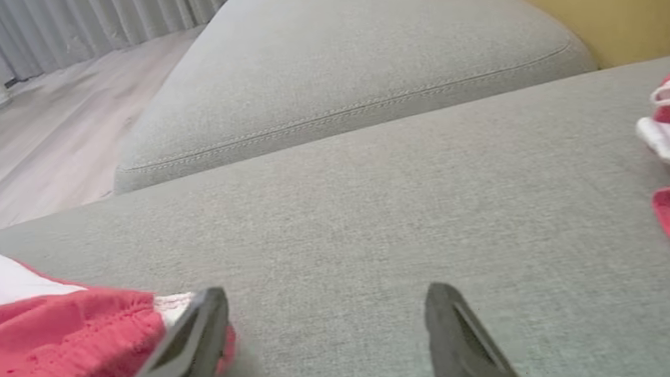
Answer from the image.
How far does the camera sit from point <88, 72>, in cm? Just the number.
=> 315.0
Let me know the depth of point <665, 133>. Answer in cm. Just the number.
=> 19.8
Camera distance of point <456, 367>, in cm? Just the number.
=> 8.1
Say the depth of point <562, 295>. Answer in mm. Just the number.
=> 170
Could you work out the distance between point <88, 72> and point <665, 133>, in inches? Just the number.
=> 136.3
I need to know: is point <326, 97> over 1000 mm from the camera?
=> no
